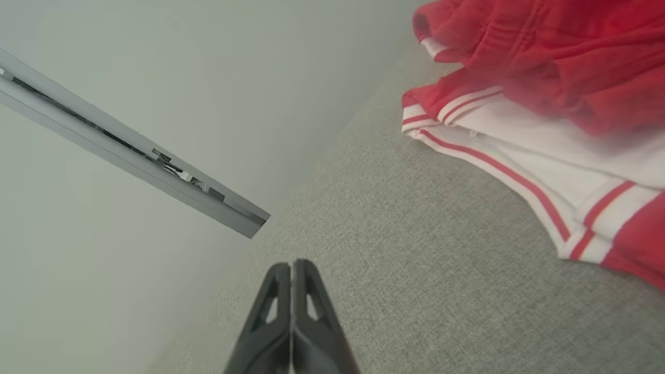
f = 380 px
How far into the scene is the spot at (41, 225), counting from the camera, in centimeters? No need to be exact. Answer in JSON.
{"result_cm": 66}
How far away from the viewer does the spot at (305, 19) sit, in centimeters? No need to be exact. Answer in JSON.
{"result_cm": 64}
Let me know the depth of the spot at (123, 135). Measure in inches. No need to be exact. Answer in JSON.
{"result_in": 25}
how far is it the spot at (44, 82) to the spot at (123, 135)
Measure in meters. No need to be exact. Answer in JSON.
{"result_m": 0.14}
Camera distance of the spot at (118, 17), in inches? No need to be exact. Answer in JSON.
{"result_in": 23}
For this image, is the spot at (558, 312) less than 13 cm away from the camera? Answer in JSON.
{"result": false}
